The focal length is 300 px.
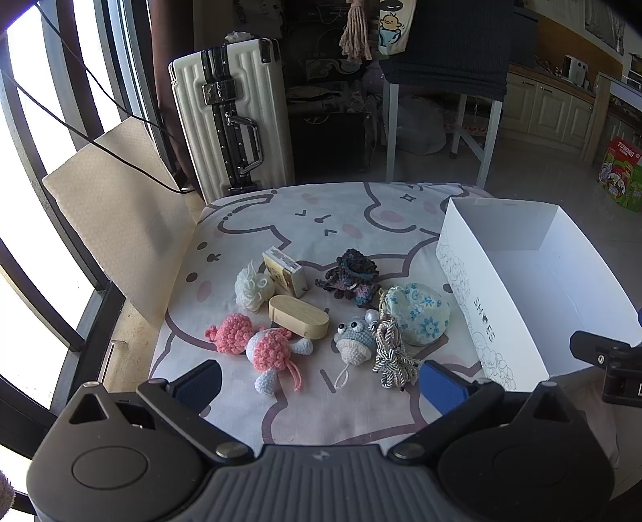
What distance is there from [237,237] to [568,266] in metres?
0.656

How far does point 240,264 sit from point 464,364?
402mm

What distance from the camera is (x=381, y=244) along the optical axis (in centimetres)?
53.0

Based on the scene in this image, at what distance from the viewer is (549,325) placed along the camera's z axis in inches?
15.26

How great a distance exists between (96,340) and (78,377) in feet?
0.245

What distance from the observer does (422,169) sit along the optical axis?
1.091 metres

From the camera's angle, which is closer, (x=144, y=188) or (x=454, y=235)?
(x=454, y=235)

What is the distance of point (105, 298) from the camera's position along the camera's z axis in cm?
42.2

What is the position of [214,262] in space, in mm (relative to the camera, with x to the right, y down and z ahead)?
(-197, -56, 533)

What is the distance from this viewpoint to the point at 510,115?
1.302 m

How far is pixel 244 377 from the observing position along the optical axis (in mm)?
376

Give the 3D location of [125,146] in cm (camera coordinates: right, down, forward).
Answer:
(-35.2, -26.5, 41.0)

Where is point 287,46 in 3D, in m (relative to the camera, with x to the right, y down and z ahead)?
(-0.152, -1.158, 1.050)

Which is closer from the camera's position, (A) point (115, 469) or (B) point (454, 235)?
(A) point (115, 469)

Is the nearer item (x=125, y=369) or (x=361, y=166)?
(x=125, y=369)

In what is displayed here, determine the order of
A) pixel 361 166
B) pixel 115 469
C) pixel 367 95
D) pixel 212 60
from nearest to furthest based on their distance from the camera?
pixel 115 469 → pixel 212 60 → pixel 361 166 → pixel 367 95

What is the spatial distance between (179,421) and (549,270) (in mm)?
643

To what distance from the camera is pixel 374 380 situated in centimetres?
36.3

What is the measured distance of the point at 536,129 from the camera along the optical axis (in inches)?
52.45

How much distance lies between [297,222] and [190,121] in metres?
0.350

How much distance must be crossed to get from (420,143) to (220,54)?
96.2 cm

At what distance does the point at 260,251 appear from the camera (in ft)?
1.773

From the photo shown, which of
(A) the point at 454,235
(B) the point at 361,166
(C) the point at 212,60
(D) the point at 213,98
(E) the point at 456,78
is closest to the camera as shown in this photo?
(A) the point at 454,235
